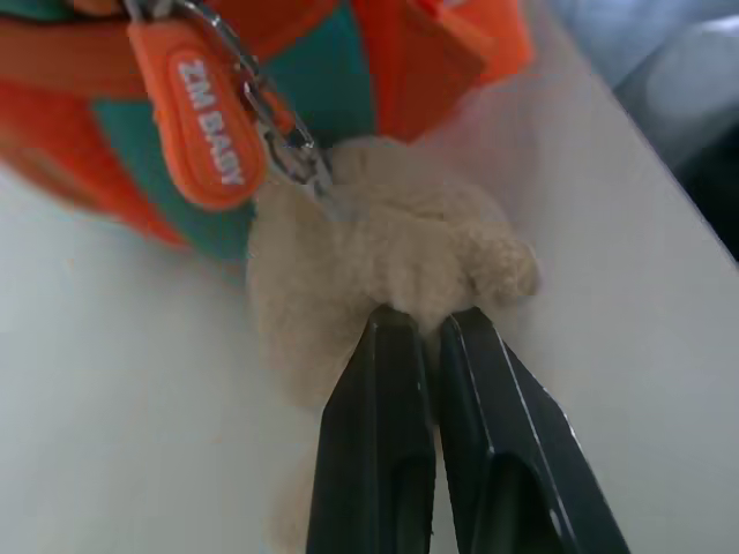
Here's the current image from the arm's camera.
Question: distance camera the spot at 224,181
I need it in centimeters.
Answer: 6.8 centimeters

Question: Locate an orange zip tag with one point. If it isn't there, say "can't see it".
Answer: 202,121

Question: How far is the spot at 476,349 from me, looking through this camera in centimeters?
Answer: 7.2 centimeters

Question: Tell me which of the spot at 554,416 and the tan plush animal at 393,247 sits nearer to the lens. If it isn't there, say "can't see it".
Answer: the spot at 554,416

